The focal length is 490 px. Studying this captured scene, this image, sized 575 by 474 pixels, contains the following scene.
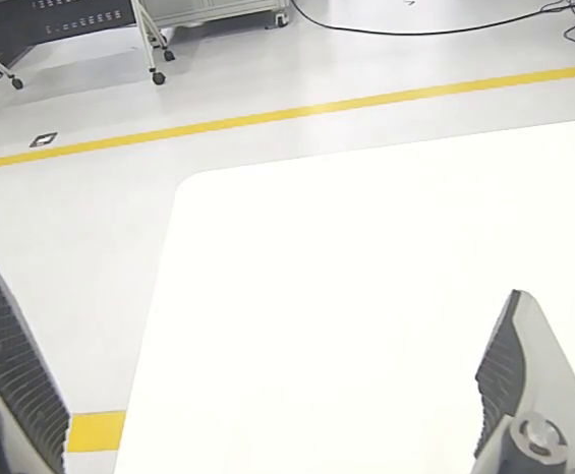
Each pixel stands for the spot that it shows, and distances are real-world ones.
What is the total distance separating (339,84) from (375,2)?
111.3 cm

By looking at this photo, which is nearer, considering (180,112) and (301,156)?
(301,156)

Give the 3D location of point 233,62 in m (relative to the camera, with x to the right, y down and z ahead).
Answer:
(-0.299, -0.963, 2.746)

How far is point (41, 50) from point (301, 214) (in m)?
3.808

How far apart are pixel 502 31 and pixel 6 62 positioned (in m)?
3.169

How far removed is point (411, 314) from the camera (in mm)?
354

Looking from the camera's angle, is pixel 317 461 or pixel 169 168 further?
pixel 169 168

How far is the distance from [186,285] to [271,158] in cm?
160.0

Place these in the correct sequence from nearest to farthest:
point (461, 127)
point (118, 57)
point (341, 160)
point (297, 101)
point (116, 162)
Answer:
point (341, 160), point (461, 127), point (116, 162), point (297, 101), point (118, 57)

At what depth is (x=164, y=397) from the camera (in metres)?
0.330

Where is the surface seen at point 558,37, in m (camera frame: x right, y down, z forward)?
(1.299, -0.959, 2.395)

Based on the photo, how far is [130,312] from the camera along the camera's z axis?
4.673ft

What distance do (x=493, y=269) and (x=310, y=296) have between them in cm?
14.1

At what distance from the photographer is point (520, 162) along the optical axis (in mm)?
466

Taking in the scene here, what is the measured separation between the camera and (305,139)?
6.657ft

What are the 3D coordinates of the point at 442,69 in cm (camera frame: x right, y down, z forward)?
(71.4, -77.1, 231.4)

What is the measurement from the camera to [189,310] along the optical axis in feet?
1.266

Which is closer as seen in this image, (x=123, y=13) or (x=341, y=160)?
(x=341, y=160)

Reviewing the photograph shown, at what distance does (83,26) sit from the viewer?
2.732 meters

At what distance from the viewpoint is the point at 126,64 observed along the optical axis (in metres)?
2.993

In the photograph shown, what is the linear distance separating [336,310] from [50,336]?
128.8 cm

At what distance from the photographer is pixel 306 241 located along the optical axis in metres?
0.426

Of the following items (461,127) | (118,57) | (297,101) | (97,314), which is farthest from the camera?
(118,57)
